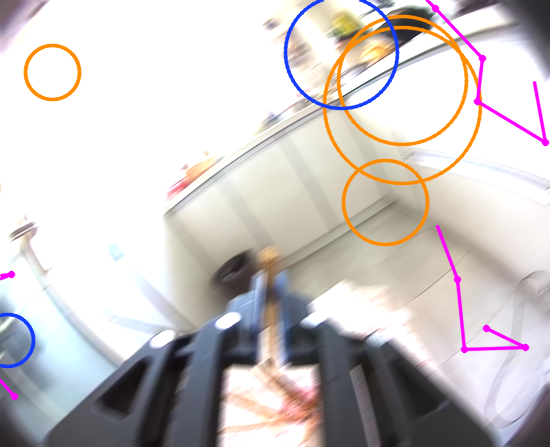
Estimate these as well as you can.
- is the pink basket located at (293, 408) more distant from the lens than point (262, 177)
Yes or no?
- No
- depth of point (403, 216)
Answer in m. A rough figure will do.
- I'd say 1.05 m.
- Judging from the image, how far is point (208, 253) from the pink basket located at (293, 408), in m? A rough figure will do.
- Straight line: 1.10 m.
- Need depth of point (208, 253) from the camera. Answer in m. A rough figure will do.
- Around 1.28 m.
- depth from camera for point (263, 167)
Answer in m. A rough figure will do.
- Close to 1.11 m.
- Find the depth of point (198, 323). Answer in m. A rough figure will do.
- Close to 0.91 m.
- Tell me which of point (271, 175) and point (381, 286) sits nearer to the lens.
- That would be point (381, 286).
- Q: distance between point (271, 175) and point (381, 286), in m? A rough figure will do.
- They're about 0.78 m apart.
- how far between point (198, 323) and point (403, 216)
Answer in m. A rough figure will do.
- Straight line: 1.25 m.
